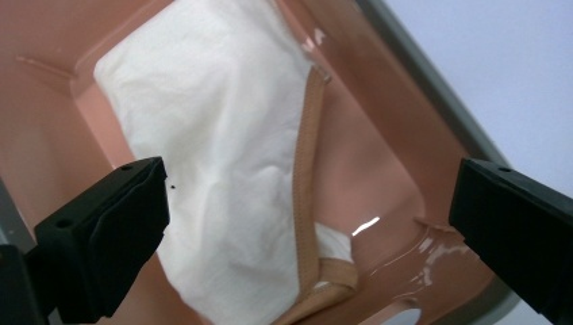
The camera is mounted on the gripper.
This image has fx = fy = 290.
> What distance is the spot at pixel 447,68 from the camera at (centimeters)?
Roughly 19.5 centimeters.
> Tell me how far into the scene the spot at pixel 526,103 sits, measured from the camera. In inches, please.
Roughly 7.4 inches.
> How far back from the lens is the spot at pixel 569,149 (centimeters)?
Roughly 18.2 centimeters.
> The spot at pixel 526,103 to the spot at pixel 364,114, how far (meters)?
Roughly 0.103 meters.
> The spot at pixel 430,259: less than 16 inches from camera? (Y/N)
Y.
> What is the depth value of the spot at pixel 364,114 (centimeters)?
Roughly 19.8 centimeters.
